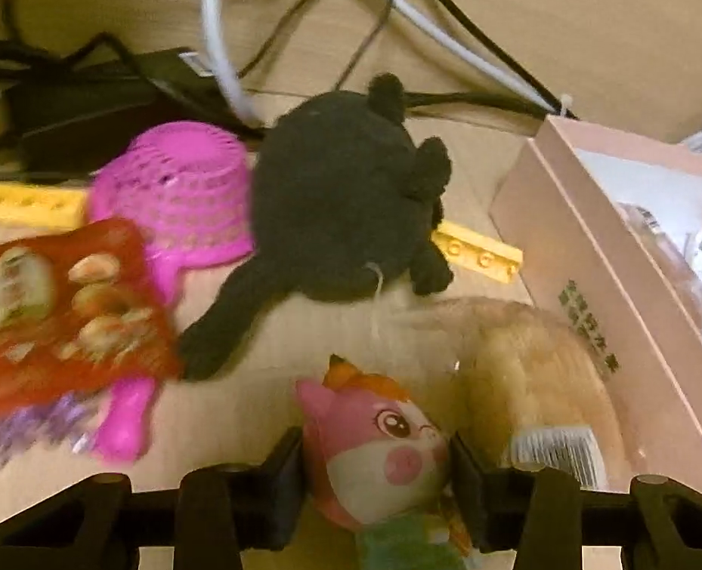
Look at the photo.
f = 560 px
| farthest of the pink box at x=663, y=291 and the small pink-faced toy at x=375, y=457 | The pink box. |
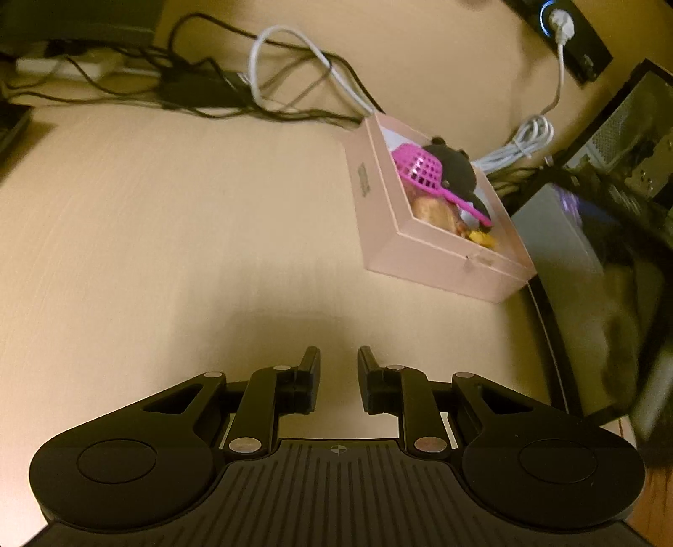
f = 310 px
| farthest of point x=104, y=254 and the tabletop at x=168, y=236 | The tabletop at x=168, y=236. |
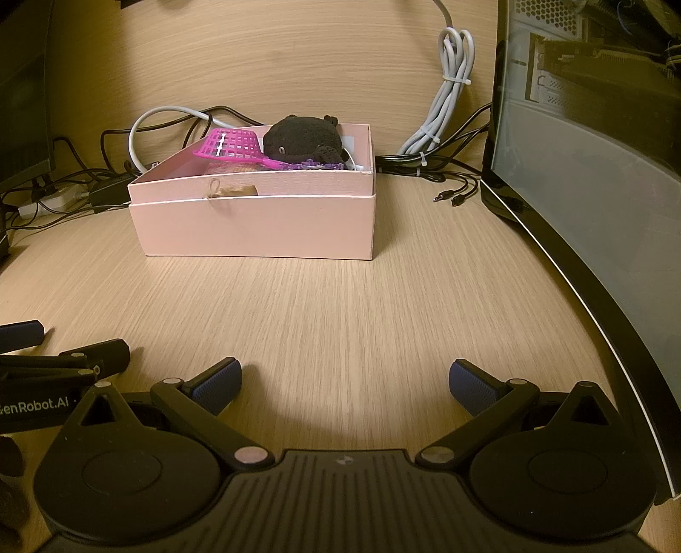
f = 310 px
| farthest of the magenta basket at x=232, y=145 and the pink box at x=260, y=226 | The magenta basket. |
